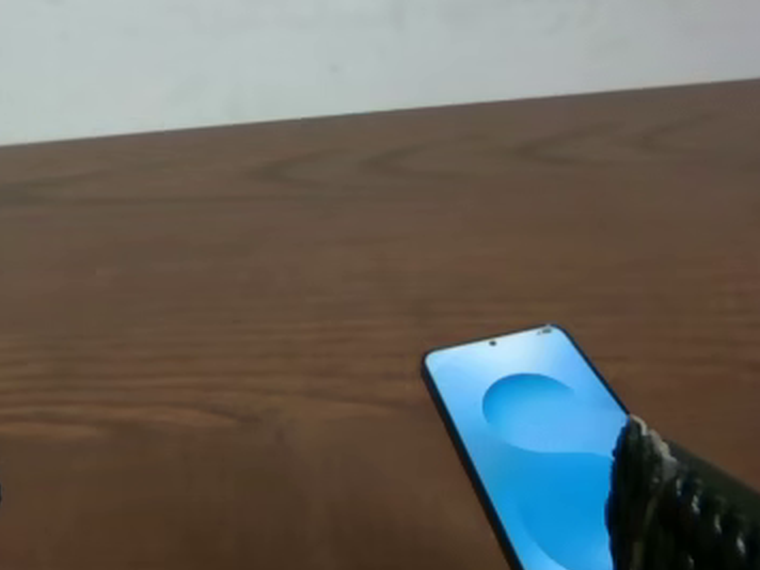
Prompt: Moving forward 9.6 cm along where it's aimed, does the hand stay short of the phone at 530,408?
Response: Yes.

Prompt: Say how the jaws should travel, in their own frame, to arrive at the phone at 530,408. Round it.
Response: The gripper should go 0.10 m to the right, 0.13 m down and 0.17 m forward.

